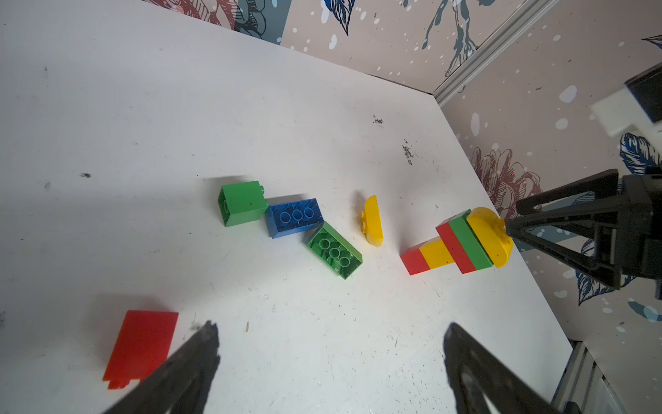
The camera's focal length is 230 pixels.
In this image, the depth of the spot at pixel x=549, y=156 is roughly 0.573 m.
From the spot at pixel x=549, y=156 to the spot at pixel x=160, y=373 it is 0.795 m.
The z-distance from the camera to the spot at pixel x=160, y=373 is 0.068 m.
